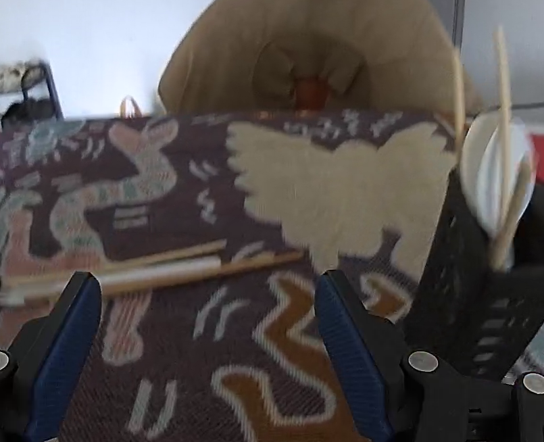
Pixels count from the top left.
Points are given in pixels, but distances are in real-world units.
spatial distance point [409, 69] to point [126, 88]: 1.507 m
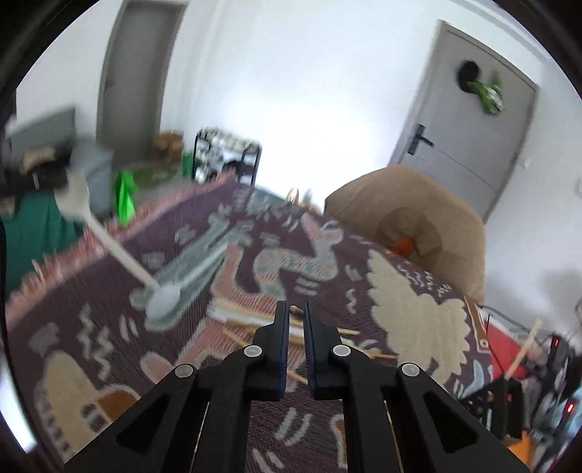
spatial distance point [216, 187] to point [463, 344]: 0.587 m
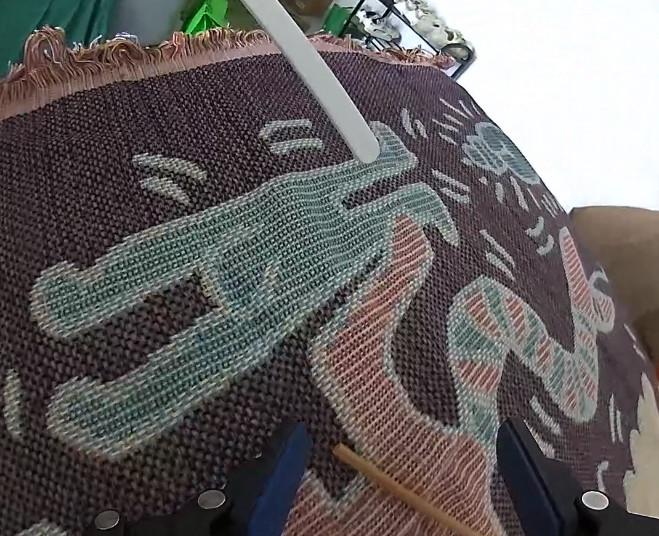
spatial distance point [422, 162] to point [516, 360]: 0.134 m
